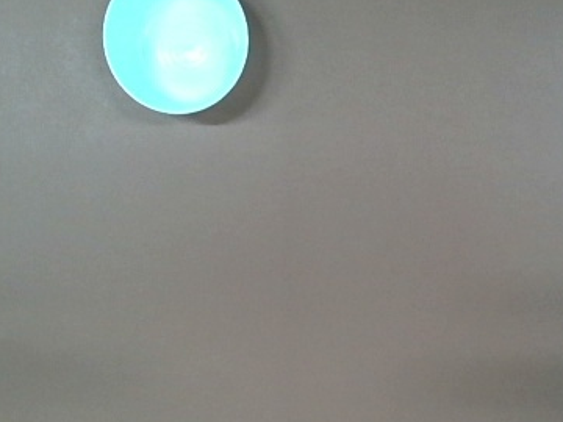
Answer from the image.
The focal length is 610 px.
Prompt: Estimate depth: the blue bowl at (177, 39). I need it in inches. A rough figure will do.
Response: About 22 inches

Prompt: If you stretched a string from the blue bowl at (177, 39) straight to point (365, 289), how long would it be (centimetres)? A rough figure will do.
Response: About 28 centimetres

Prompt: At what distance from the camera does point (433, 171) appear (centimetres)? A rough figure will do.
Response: About 54 centimetres

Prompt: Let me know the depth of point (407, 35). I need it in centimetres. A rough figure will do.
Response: About 53 centimetres

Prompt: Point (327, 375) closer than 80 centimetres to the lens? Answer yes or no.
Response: Yes

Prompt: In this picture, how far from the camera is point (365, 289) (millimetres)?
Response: About 553 millimetres

